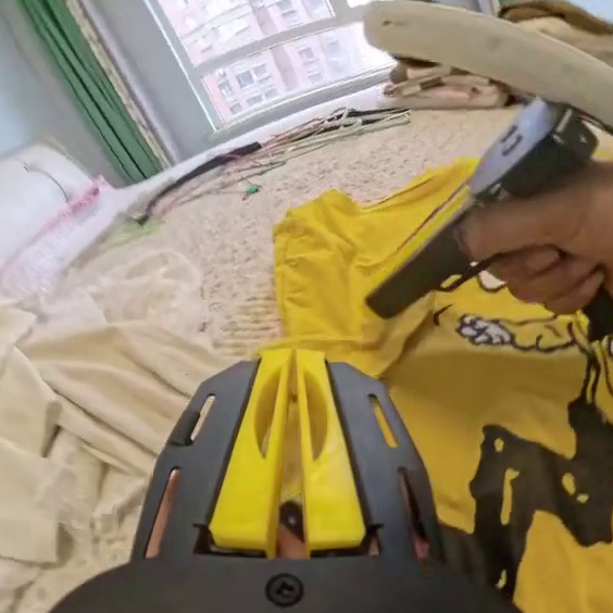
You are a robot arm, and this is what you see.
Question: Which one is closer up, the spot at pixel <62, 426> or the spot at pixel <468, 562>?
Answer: the spot at pixel <468, 562>

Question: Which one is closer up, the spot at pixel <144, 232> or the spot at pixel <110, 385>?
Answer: the spot at pixel <110, 385>

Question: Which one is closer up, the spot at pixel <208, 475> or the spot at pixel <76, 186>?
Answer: the spot at pixel <208, 475>

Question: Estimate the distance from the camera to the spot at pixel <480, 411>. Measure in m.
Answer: 0.171 metres

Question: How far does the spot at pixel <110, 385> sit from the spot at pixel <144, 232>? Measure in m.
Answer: 0.684 metres

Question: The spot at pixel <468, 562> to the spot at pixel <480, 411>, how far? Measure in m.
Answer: 0.093 metres

